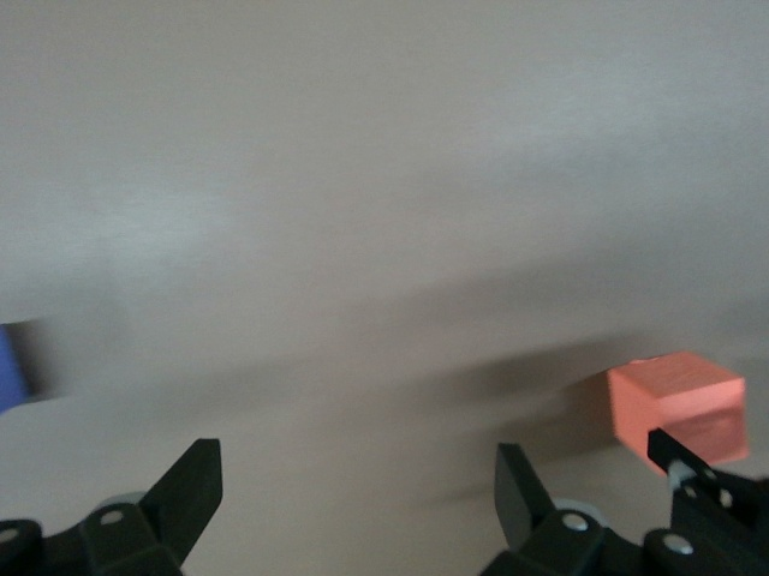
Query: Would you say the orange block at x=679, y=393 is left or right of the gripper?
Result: right
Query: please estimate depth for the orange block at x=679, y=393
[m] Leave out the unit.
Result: 0.304
